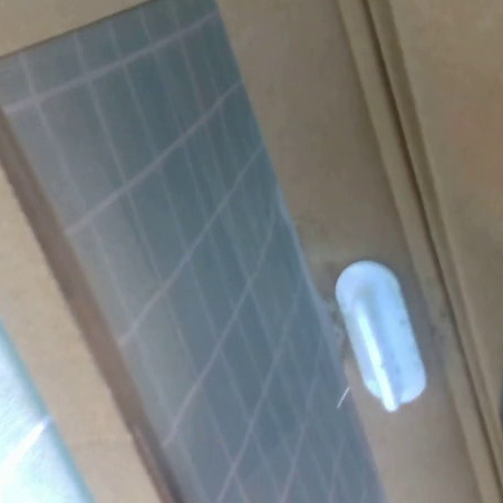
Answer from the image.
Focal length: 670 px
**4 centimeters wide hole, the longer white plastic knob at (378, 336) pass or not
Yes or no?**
yes

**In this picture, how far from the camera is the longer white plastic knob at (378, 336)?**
approximately 16.4 centimeters

